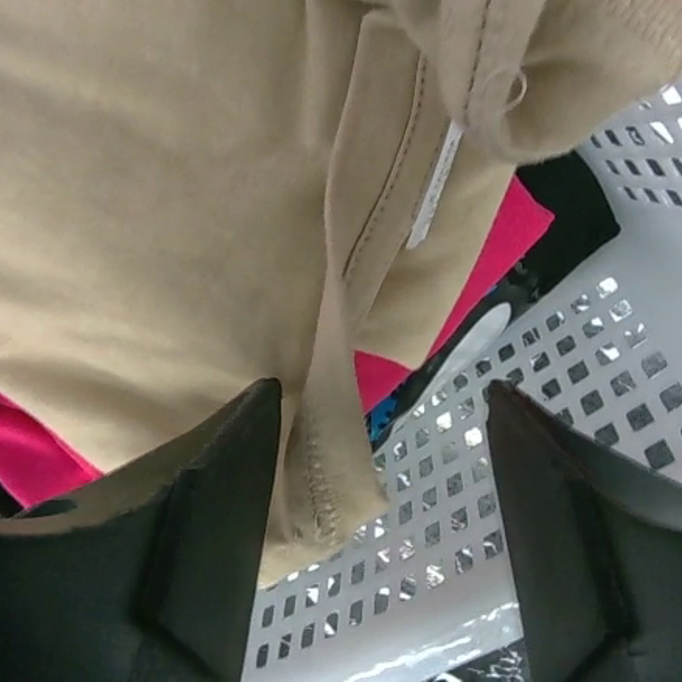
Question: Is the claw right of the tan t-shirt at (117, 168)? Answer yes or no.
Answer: yes

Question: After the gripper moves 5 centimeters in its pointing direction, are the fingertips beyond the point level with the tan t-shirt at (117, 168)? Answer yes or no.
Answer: yes

